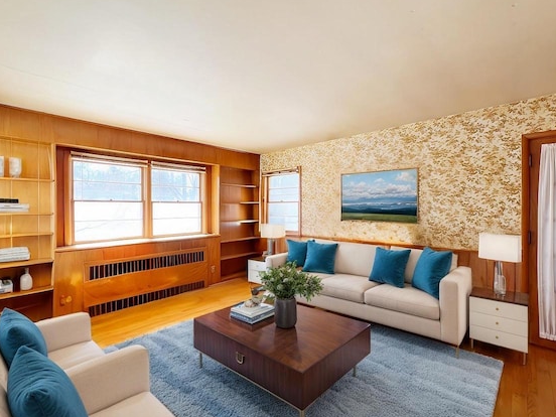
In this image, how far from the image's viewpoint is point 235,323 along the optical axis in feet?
7.98

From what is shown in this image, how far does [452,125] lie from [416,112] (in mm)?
516

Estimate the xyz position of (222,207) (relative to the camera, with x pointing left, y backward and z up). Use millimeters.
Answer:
(1014, -5368, 7)

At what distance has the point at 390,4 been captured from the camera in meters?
1.59

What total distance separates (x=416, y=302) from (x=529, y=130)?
82.5 inches

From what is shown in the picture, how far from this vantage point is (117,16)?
1733 mm

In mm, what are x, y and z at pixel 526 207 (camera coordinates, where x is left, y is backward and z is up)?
(-2568, -2938, 5)

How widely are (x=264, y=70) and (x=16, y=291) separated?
3.57 m

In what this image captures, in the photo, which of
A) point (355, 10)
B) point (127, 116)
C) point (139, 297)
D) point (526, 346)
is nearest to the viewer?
point (355, 10)

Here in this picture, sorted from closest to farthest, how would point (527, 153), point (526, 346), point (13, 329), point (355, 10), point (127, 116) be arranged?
point (13, 329), point (355, 10), point (526, 346), point (527, 153), point (127, 116)

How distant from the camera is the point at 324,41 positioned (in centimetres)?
195

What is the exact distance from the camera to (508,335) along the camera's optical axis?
2.55 m

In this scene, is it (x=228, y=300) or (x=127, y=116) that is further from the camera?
(x=228, y=300)

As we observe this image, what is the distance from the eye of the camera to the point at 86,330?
2104 mm

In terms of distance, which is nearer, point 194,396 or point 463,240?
point 194,396

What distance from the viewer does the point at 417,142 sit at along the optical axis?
3714mm

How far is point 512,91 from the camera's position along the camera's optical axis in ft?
8.80

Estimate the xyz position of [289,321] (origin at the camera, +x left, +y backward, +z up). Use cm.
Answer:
(-10, -234, -91)

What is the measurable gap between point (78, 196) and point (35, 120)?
100cm

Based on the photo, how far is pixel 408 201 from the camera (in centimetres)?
381

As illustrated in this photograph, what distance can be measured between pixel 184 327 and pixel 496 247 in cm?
331

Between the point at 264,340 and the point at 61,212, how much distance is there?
322 centimetres

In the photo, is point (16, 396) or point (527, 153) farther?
point (527, 153)
